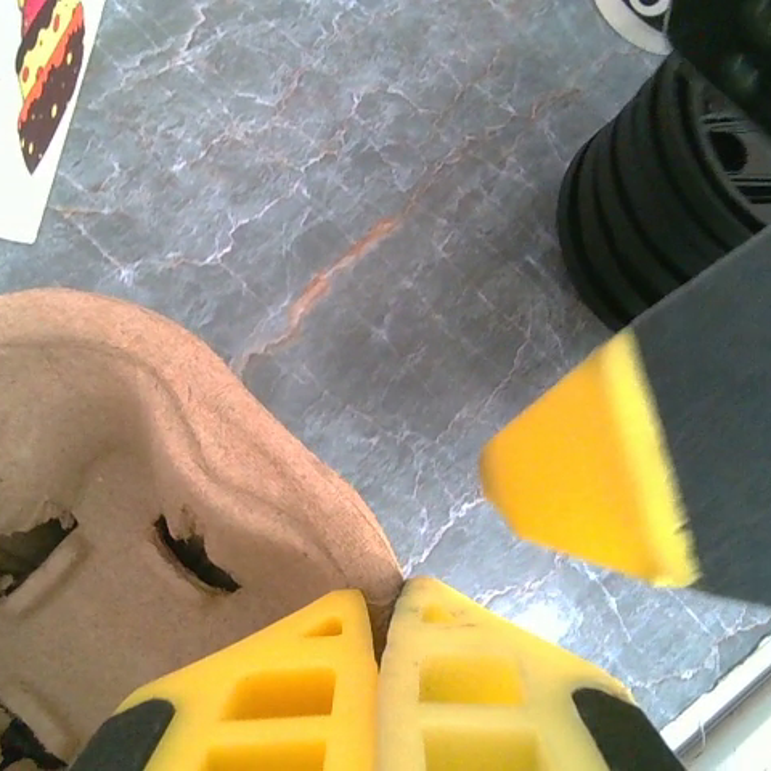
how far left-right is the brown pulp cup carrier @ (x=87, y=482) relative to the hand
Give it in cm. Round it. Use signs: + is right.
-6
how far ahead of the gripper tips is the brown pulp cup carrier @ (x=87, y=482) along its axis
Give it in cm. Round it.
4
